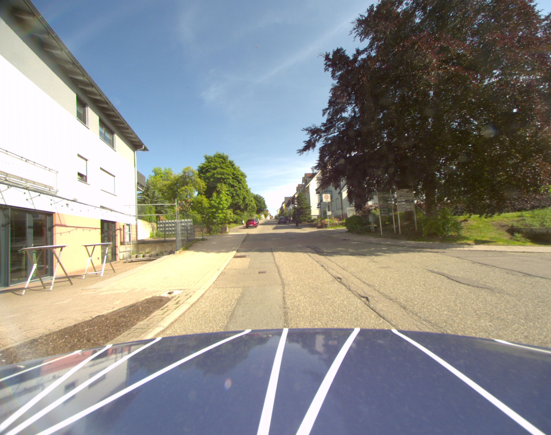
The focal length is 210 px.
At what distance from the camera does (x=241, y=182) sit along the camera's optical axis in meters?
31.2

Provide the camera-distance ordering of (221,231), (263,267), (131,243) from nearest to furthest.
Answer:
(263,267) < (131,243) < (221,231)

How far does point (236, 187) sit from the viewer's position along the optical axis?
3463 cm

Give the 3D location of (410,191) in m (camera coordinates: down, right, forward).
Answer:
(-1.55, 7.99, 12.11)

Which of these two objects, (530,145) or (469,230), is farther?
(469,230)

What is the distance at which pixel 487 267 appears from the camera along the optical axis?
18.9 feet

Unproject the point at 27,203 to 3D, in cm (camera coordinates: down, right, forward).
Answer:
(-44, -809, 737)

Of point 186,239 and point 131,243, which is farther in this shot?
point 131,243

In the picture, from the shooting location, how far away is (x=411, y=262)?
674 centimetres

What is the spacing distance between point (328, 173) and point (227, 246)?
10842 mm

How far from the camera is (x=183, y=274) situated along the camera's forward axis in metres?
6.61

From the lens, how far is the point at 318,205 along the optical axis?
121 ft

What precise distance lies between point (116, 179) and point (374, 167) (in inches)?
613

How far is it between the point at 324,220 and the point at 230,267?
1803 centimetres

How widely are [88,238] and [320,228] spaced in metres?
19.7

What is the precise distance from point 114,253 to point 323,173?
1472 centimetres

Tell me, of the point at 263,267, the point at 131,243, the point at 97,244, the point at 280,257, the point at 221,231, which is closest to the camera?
the point at 263,267

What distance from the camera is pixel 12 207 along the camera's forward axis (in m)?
6.98

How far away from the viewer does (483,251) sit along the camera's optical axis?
8.22 meters

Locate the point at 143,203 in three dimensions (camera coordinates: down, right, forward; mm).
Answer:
(-1405, -13308, 22234)

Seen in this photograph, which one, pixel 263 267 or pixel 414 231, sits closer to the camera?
pixel 263 267

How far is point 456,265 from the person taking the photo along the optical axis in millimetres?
6103

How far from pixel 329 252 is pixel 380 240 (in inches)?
170
